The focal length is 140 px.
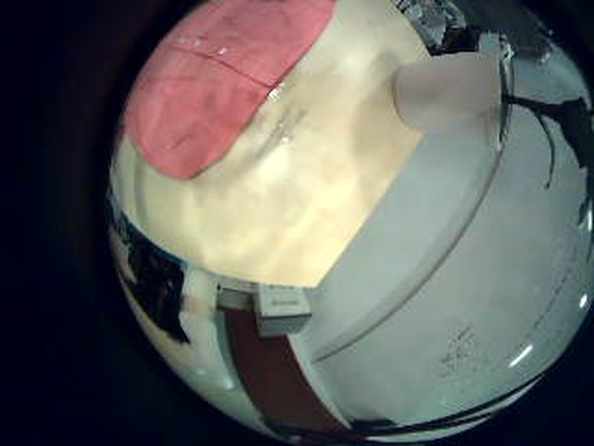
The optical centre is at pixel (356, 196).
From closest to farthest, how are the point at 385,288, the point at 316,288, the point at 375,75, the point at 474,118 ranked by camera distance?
the point at 474,118 → the point at 375,75 → the point at 385,288 → the point at 316,288

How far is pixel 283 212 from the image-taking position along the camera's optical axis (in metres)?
0.250

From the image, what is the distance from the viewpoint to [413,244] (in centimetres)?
67.4

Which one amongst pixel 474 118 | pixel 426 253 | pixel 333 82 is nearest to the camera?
pixel 474 118

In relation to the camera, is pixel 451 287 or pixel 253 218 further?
pixel 451 287

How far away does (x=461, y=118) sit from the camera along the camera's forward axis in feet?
0.555

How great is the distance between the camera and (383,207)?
870 mm

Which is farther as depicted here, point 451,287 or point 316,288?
point 316,288

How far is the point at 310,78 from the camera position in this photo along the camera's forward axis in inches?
6.88

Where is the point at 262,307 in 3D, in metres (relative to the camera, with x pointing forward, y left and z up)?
(0.656, 0.636, -0.751)

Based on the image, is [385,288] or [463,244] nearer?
[463,244]

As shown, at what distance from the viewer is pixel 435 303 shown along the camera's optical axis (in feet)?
1.588

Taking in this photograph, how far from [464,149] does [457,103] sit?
2.177 feet

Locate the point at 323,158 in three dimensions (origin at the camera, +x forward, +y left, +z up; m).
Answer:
(0.248, 0.060, 0.069)

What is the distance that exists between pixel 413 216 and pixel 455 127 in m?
0.595

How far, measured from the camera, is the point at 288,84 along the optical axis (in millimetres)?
163

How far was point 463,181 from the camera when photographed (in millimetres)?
600

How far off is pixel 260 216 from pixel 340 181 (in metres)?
0.173

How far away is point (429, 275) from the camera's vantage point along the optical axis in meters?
0.565

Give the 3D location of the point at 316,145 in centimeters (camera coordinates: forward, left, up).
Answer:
(23.1, 7.0, 8.9)

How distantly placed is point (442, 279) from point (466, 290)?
127mm

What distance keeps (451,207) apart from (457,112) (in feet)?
1.867

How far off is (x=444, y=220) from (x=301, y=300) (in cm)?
116.9
